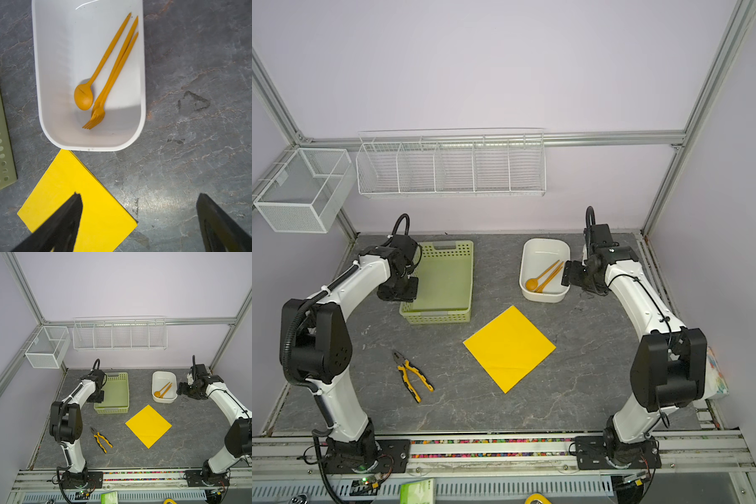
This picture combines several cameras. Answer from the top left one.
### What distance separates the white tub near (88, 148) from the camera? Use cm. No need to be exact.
It's roughly 21 cm from the lens.

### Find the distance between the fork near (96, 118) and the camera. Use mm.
It's 251 mm away.

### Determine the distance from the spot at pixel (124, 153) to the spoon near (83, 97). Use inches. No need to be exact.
Approximately 5 in.

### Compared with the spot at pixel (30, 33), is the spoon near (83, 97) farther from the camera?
Nope

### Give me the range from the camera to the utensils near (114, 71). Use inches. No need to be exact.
Depth: 10 in.

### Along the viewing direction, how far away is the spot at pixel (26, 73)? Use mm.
Around 314 mm.

